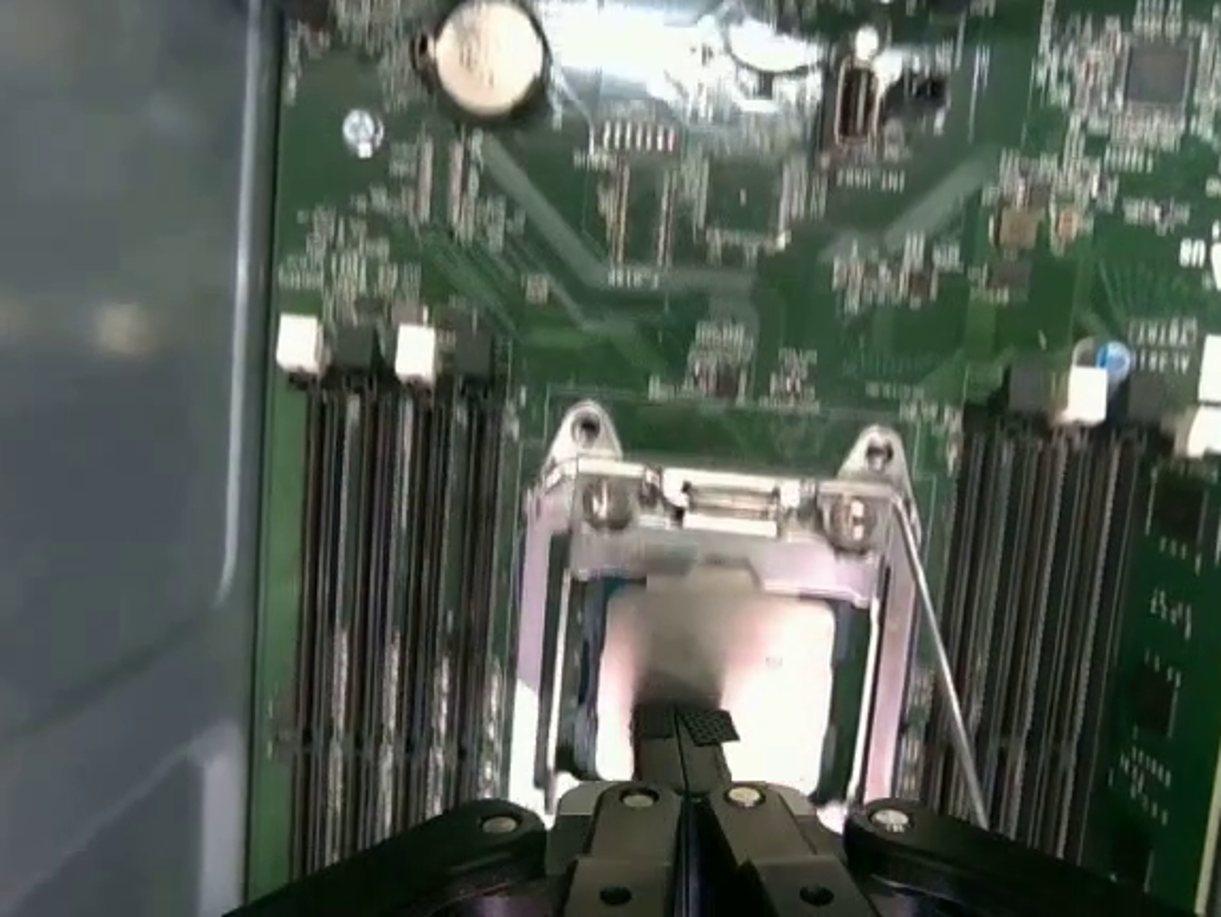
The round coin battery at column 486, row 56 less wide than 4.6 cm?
yep
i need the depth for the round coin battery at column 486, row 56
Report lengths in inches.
6.0 in
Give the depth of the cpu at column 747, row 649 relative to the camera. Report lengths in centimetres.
15.9 cm
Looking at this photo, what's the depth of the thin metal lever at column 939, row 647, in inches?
6.5 in
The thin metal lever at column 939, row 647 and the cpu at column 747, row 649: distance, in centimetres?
3.9 cm
